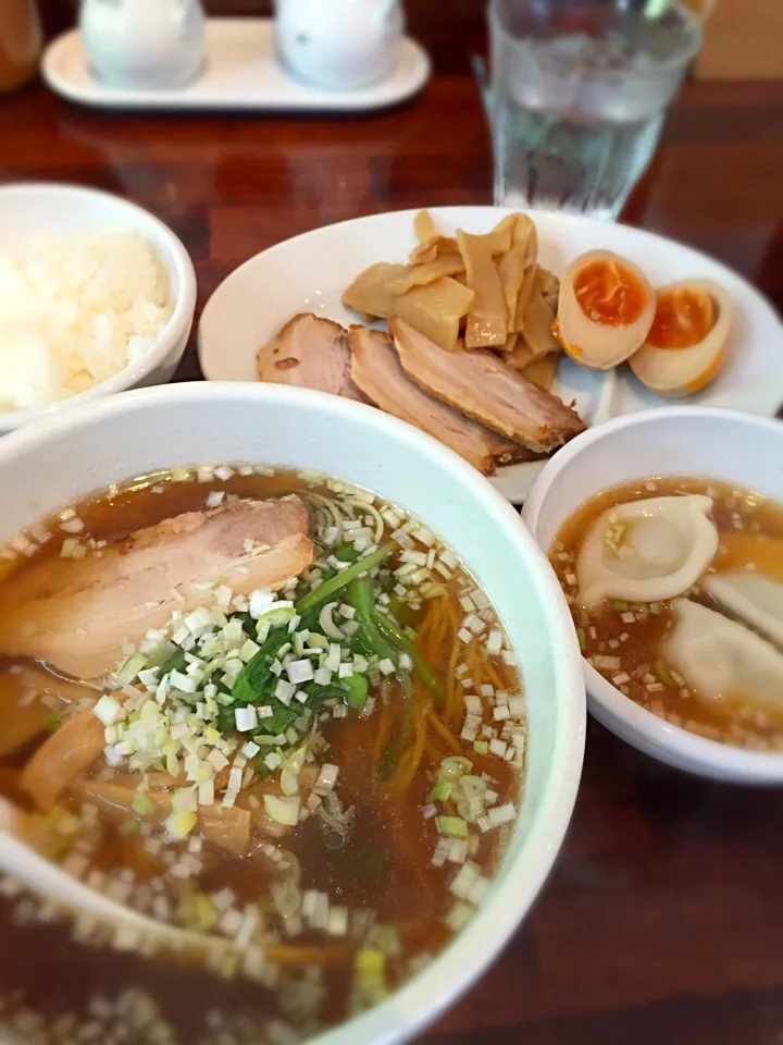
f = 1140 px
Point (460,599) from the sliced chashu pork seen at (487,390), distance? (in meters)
0.123 metres

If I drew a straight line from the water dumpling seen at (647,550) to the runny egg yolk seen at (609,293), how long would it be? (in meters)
0.125 metres

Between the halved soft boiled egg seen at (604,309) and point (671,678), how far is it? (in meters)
0.172 metres

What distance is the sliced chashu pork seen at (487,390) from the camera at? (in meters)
0.472 metres

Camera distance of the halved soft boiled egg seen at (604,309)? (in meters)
0.489 metres

